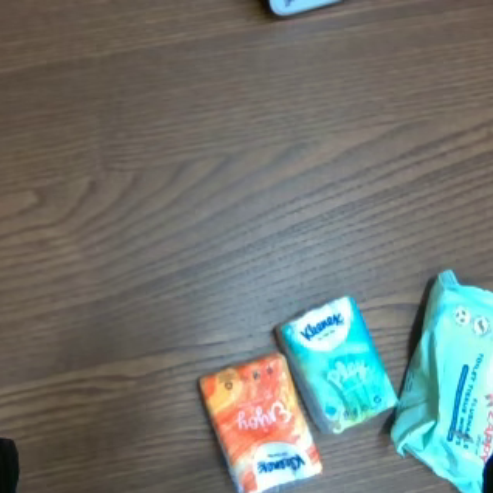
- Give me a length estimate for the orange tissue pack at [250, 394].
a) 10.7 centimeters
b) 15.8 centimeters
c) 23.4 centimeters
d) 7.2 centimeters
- d)
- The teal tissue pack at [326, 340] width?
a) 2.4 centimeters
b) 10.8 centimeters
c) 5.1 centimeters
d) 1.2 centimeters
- c)
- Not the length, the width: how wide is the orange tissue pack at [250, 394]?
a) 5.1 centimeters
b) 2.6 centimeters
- a)
